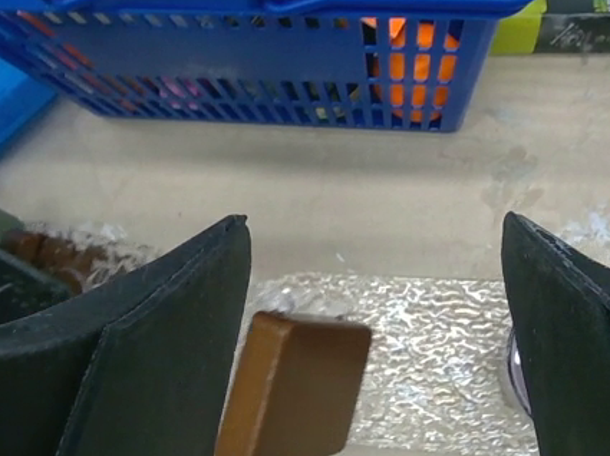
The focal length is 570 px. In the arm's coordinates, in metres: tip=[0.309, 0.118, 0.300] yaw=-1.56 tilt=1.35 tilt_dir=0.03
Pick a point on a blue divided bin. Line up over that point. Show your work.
Blue divided bin: at (221, 46)
Going straight down, the gripper lands at: (421, 365)
Offset right in the image ≈ -0.113 m
Offset up in the image ≈ 0.173 m
Image right, in the arm's axes = (cos(yaw), sin(yaw)) = (cos(-1.56), sin(-1.56)) = (0.011, -1.000)
Image up, in the arm's axes = (-sin(yaw), cos(yaw)) = (1.000, 0.011)
Move = offset right × image right + offset up × image up = -0.113 × (0.011, -1.000) + 0.173 × (1.000, 0.011) = (0.172, 0.115) m
New position = tip + move = (0.309, 0.118) + (0.172, 0.115) = (0.481, 0.233) m
Distance to move = √(0.172² + 0.115²) = 0.207 m
Lined up to begin with (within 0.02 m)? 0.207 ≥ 0.02, so no
